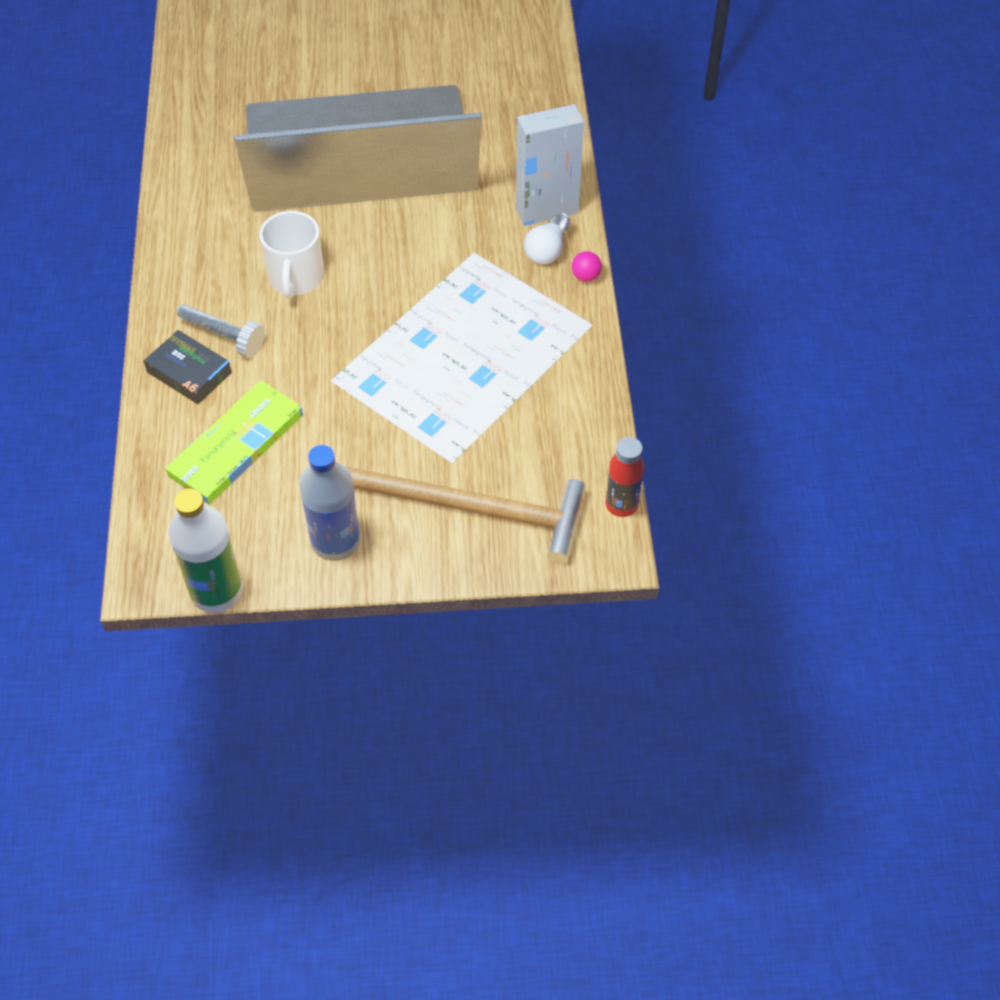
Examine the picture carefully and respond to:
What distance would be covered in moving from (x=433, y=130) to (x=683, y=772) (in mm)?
1179

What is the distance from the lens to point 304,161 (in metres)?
1.997

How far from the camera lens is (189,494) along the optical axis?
5.302ft

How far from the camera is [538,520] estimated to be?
71.14 inches

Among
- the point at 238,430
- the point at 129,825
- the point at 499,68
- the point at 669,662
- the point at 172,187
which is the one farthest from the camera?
the point at 669,662

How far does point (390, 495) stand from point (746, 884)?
1.004 meters

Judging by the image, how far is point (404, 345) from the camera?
1.985 metres

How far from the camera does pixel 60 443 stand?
2.895 metres

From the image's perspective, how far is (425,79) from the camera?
89.84 inches

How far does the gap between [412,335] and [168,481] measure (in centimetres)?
38.6

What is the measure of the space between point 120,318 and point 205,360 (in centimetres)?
122.6

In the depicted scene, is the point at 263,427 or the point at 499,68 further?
the point at 499,68

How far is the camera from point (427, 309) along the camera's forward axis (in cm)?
202.1

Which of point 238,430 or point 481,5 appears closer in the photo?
point 238,430

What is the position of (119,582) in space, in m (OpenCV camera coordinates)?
(-0.461, 0.100, 1.778)

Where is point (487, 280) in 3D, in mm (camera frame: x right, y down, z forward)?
(-17, -307, 2051)

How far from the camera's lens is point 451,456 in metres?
1.883
